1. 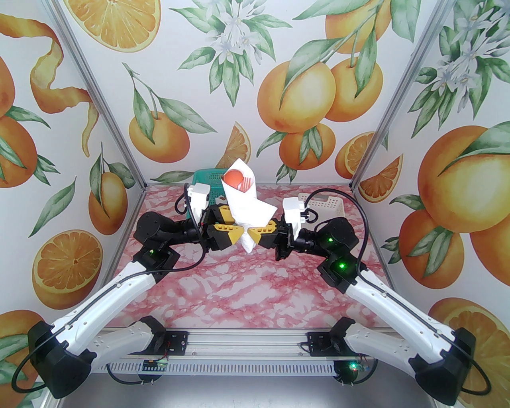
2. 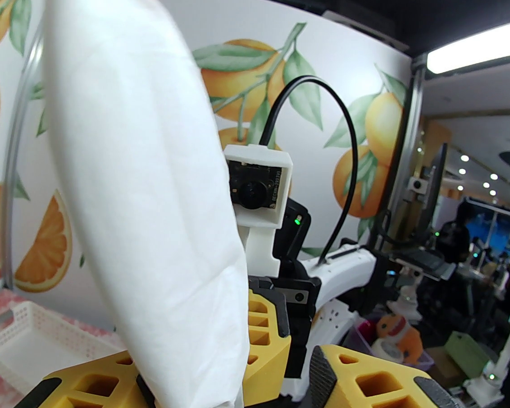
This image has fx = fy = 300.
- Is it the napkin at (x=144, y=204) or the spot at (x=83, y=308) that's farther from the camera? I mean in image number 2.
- the spot at (x=83, y=308)
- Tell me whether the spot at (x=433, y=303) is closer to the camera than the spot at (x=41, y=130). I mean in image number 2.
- no
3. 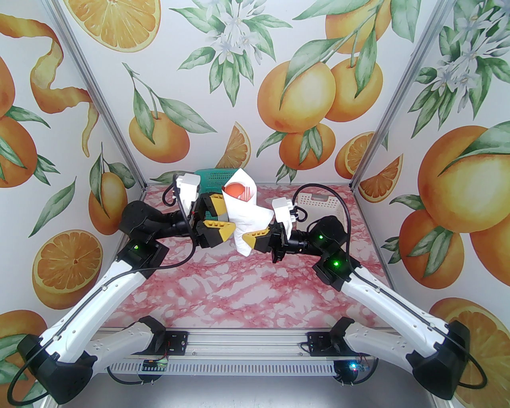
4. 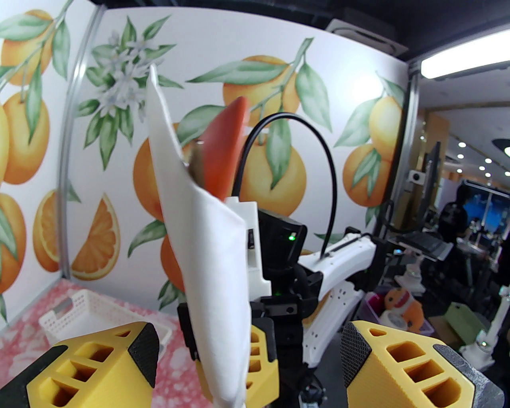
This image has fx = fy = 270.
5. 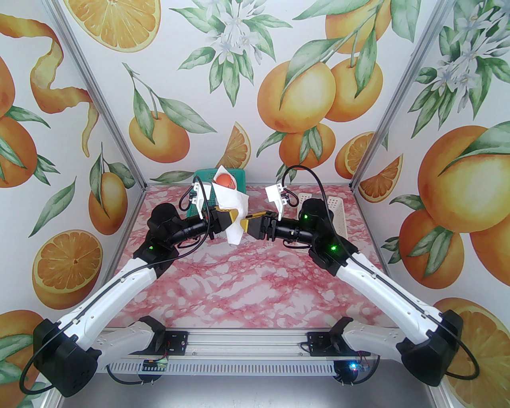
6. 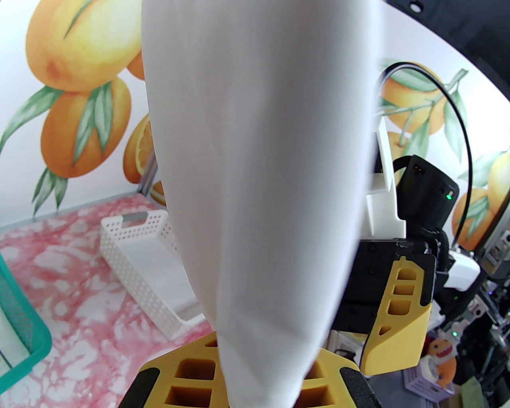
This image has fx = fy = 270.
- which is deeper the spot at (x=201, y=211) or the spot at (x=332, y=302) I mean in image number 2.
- the spot at (x=332, y=302)
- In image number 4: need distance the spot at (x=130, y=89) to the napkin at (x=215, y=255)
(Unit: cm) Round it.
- 77 centimetres
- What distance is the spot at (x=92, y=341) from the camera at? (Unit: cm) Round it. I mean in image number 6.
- 35 centimetres
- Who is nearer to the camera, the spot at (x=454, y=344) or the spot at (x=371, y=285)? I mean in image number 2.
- the spot at (x=371, y=285)
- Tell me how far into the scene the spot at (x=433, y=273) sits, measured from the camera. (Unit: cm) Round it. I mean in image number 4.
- 293 centimetres
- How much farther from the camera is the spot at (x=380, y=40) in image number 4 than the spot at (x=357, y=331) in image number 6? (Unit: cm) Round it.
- 202 centimetres
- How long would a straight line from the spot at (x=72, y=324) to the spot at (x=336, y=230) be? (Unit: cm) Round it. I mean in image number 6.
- 49 centimetres
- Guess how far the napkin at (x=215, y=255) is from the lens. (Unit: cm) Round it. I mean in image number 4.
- 6 centimetres
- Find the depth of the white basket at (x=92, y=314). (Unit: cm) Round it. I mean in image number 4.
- 62 centimetres
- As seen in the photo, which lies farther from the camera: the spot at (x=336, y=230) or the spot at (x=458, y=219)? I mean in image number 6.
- the spot at (x=458, y=219)
